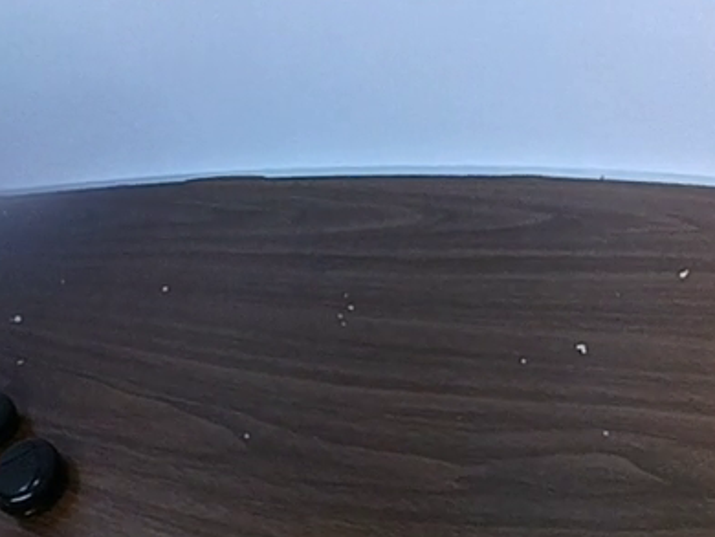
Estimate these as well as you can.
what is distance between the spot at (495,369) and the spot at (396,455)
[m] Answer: 0.070 m
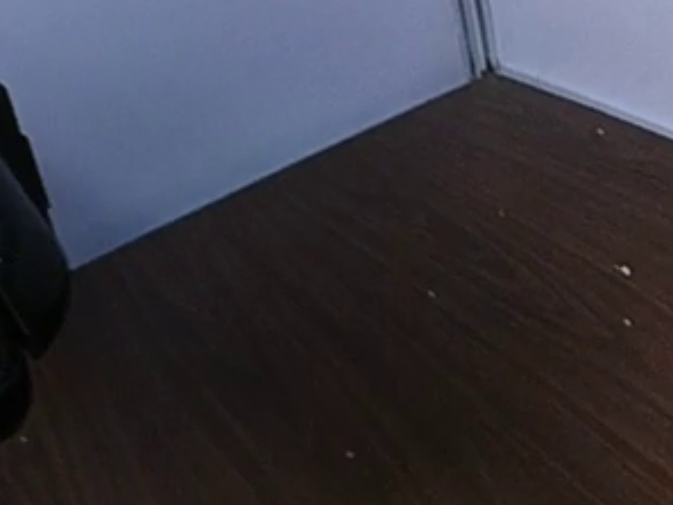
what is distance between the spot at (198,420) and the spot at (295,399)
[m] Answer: 0.067 m
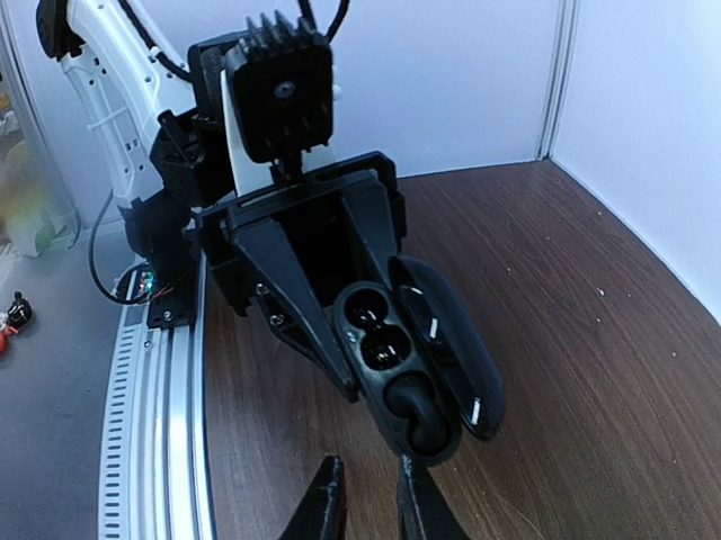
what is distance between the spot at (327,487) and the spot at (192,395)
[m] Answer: 0.369 m
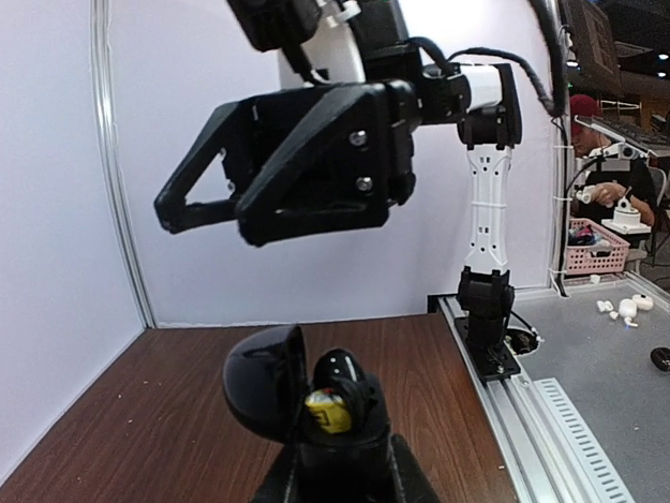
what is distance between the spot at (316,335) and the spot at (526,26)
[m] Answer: 0.794 m
